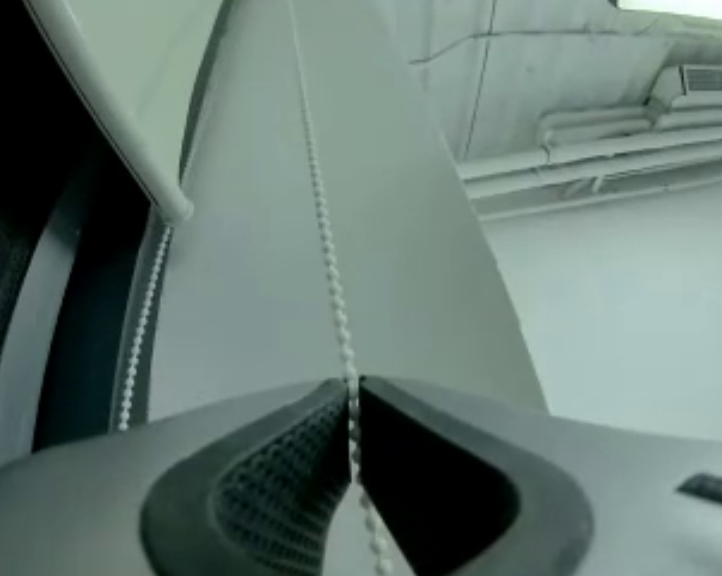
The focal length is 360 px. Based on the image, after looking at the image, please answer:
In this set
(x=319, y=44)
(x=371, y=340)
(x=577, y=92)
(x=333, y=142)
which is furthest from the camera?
(x=577, y=92)

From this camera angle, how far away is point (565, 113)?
1835 mm

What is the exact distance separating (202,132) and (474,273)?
284 millimetres

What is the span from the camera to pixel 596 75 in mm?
1656

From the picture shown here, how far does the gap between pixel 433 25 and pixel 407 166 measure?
1.539m

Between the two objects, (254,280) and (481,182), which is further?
(481,182)

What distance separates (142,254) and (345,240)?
0.139m

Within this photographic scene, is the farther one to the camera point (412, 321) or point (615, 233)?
point (615, 233)

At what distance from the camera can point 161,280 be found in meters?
0.243

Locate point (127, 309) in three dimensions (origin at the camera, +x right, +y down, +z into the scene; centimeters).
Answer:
(-13.9, 1.8, 19.9)

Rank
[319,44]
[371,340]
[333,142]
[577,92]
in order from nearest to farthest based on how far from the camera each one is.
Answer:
[371,340], [333,142], [319,44], [577,92]

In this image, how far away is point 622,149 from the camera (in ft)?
5.637

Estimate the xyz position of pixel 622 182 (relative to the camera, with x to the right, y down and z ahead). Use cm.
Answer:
(182.6, -64.9, 210.9)

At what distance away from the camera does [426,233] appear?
9.76 inches

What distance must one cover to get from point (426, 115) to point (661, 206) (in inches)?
110.48

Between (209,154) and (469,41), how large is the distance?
5.547 ft

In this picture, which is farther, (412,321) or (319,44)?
(319,44)

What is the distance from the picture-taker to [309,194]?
27.2 centimetres

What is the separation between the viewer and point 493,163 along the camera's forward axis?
1761mm

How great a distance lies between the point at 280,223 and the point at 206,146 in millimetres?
126

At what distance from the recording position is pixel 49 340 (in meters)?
0.169

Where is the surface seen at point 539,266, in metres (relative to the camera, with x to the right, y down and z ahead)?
(1.125, -0.105, 2.166)

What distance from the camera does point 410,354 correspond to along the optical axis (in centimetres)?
21.6
